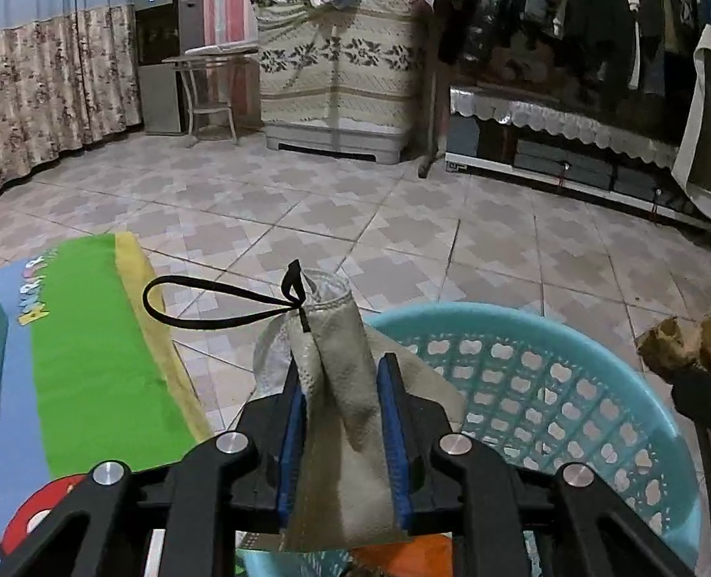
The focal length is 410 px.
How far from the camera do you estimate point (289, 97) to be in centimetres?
181.7

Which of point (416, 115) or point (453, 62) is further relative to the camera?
point (416, 115)

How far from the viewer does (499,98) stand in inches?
62.76

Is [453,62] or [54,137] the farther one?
[54,137]

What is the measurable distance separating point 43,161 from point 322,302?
2699 millimetres

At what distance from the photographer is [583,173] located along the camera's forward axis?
1.642 m

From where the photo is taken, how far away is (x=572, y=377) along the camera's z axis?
246 mm

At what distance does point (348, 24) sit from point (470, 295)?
1304mm

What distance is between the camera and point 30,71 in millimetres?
1525

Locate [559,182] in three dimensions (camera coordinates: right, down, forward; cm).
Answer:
(96.4, -48.5, 169.6)

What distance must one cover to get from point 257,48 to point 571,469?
7.504 ft

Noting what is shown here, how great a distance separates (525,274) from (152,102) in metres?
2.479

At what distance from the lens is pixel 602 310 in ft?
3.434

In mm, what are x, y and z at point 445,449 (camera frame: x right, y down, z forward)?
(18, 32, 75)

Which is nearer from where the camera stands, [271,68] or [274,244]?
[274,244]

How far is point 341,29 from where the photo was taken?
1548mm

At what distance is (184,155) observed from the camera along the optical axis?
6.504ft

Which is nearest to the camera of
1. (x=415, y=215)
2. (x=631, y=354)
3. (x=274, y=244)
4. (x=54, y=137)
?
(x=631, y=354)

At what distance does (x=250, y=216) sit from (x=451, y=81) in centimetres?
114.5

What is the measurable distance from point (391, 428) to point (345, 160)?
6.372ft

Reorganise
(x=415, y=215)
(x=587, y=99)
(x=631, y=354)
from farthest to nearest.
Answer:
1. (x=587, y=99)
2. (x=415, y=215)
3. (x=631, y=354)

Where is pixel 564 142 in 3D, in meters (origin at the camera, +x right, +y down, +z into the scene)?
(0.962, -0.657, 1.600)

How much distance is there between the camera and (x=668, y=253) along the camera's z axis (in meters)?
1.359
